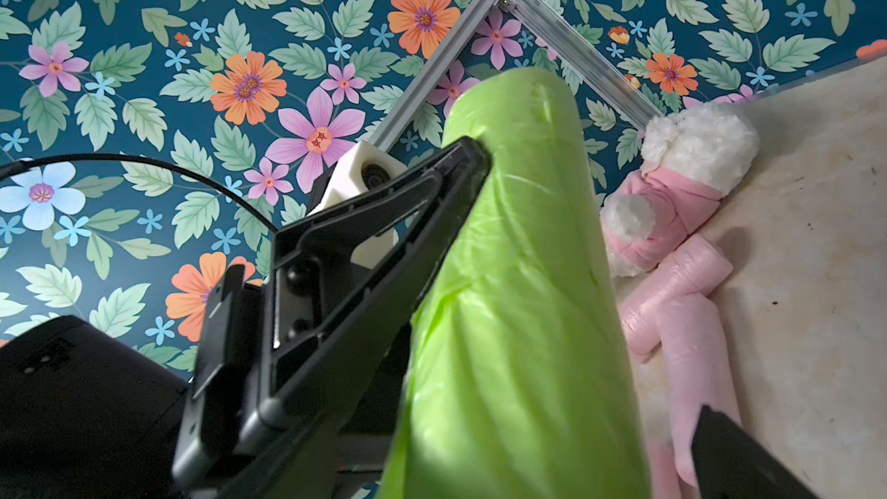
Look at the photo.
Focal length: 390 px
Relative to the gripper, the pink roll near (694, 348) is on the right.
To place the pink roll near (694, 348) at the light green roll near (514, 366), the robot would have to move it horizontally to the left in the image.
the pink roll near (694, 348) is the destination; in depth from the camera, the light green roll near (514, 366) goes farther
